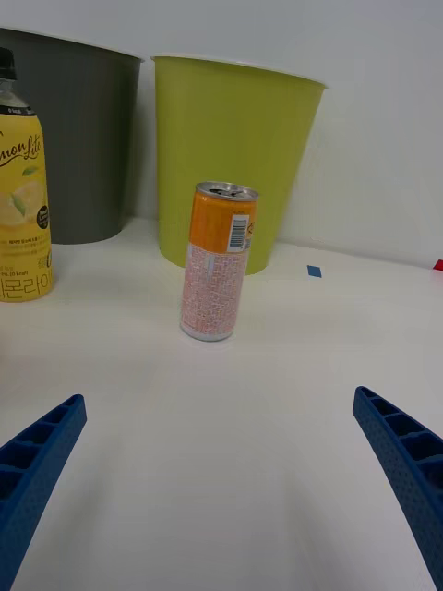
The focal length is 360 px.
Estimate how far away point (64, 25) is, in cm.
49.4
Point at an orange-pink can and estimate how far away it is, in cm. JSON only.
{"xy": [217, 262], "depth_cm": 29.1}
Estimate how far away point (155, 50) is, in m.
0.50
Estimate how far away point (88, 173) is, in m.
0.44
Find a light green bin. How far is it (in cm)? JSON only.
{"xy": [233, 157], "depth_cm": 38.5}
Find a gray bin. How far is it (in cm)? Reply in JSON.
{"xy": [77, 138], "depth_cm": 41.3}
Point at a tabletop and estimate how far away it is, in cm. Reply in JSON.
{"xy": [231, 442], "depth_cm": 23.7}
